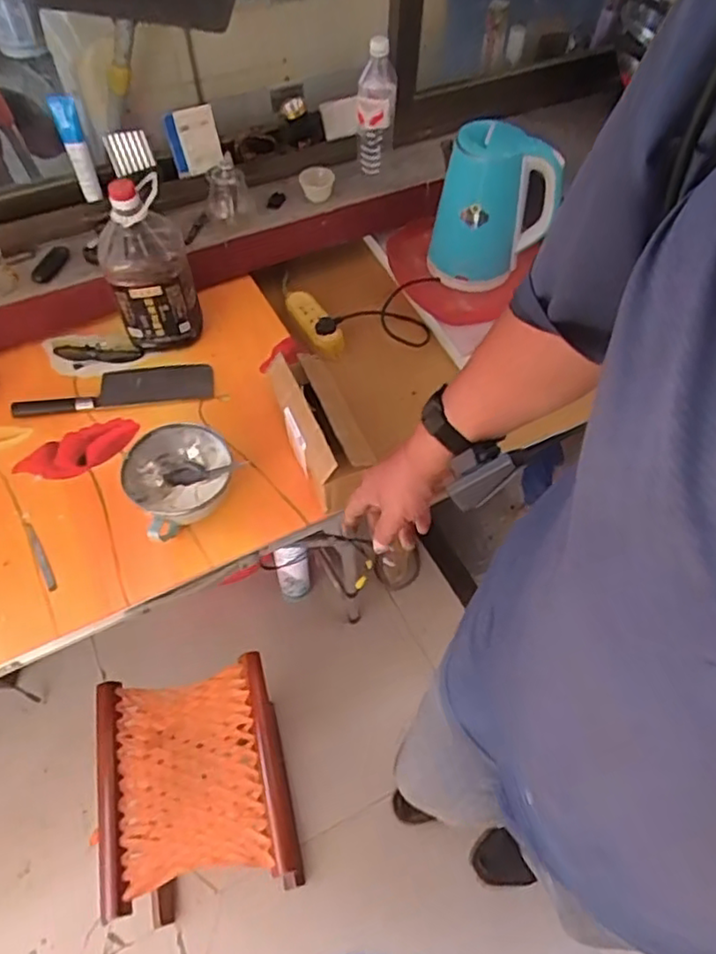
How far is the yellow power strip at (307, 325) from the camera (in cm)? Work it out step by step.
Edge pixels: (287, 292), (339, 353)
Real size ≈ 14.1 cm
Size in pixels = √((339 − 287)² + (353 − 292)²) = 80 px
Focal length ≈ 650 px
Depth = focal length × real size ÷ size in pixels = 650 × 14.1 ÷ 80 = 114.6 cm
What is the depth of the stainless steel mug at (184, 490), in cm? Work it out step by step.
Edge pixels: (132, 503), (226, 442)
Real size ≈ 15.5 cm
Size in pixels = √((226 − 132)² + (503 − 442)²) = 112 px
Depth = focal length × real size ÷ size in pixels = 650 × 15.5 ÷ 112 = 90.0 cm
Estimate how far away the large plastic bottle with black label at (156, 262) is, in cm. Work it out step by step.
Edge pixels: (122, 178), (166, 350)
Real size ≈ 28.0 cm
Size in pixels = √((166 − 122)² + (350 − 178)²) = 178 px
Depth = focal length × real size ÷ size in pixels = 650 × 28.0 ÷ 178 = 102.2 cm
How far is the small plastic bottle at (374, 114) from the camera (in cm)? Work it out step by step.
Edge pixels: (379, 35), (371, 176)
Real size ≈ 23.1 cm
Size in pixels = √((379 − 371)² + (176 − 35)²) = 141 px
Depth = focal length × real size ÷ size in pixels = 650 × 23.1 ÷ 141 = 106.5 cm
